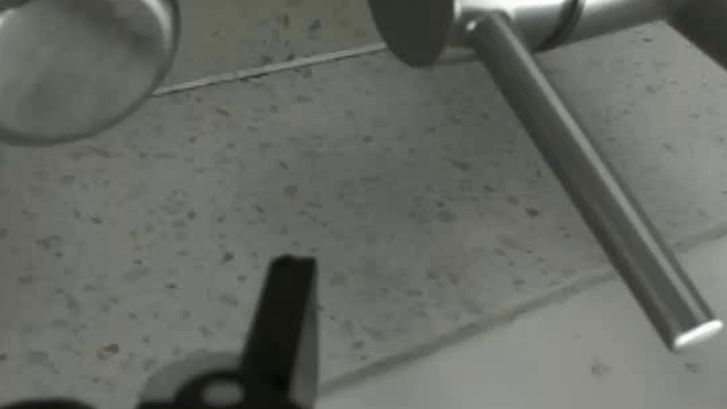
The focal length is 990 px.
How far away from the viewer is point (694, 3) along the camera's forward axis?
23.0cm

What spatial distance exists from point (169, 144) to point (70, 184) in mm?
28

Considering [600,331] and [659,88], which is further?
[659,88]

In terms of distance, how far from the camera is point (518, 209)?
25.9cm

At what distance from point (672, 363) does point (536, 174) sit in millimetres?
65

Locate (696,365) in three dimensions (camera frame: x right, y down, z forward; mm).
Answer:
(80, 39, 236)

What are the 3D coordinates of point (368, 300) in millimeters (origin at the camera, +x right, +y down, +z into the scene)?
(1, 22, 227)

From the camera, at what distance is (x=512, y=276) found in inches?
9.52

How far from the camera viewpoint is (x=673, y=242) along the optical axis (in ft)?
0.868

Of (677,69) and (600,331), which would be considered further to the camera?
(677,69)

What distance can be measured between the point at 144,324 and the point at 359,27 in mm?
121

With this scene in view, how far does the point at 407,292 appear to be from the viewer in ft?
0.758

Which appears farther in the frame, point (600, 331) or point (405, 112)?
point (405, 112)

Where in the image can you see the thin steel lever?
(597, 186)

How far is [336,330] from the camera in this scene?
0.219 metres

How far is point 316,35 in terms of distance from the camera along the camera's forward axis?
28.4 centimetres

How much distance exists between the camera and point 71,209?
22.9cm
